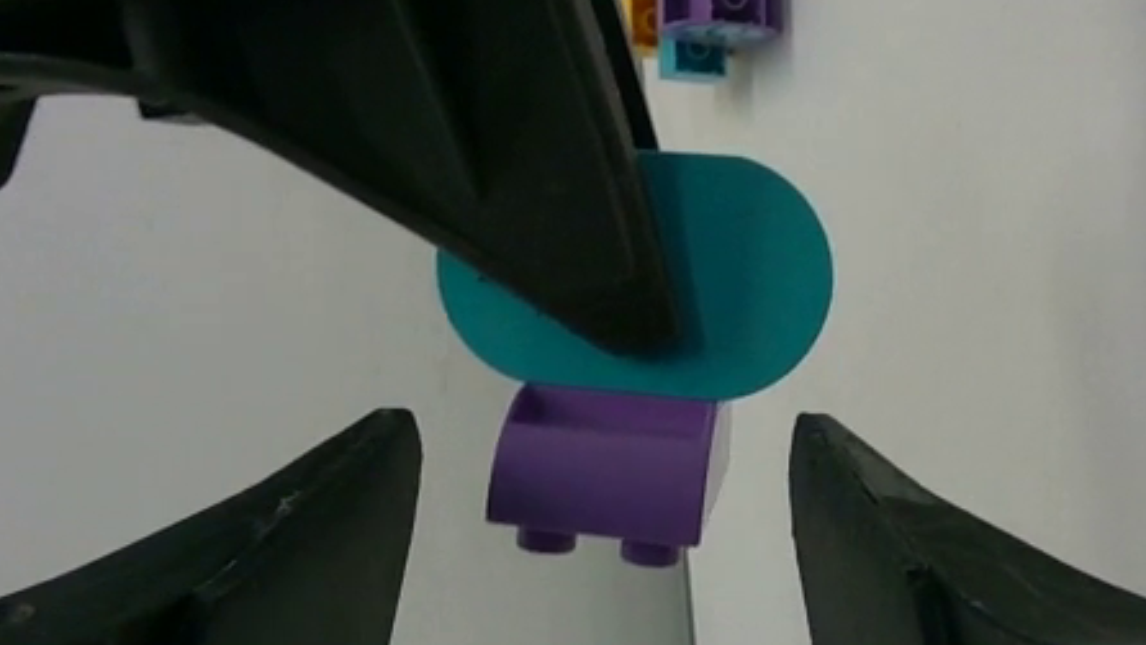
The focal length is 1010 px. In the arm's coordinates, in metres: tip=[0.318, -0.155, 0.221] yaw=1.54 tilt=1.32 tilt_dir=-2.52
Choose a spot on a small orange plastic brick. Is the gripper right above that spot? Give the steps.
Small orange plastic brick: pixel (651, 32)
Where the gripper would land: (631, 435)
Gap right in the image ~ -0.348 m
Gap up in the image ~ 0.170 m
Image right, in the arm's axes = (cos(yaw), sin(yaw)) = (cos(1.54), sin(1.54)) = (0.031, 1.000)
Image up, in the arm's axes = (-sin(yaw), cos(yaw)) = (-1.000, 0.031)
Move = gap right * image right + gap up * image up = -0.348 * (0.031, 1.000) + 0.170 * (-1.000, 0.031) = (-0.181, -0.343) m
Target = tip + move = (0.318, -0.155) + (-0.181, -0.343) = (0.137, -0.498) m
Distance to move = sqrt((-0.181)**2 + (-0.343)**2) = 0.388 m
Lined up (within 0.02 m)? 0.388 >= 0.02, so no
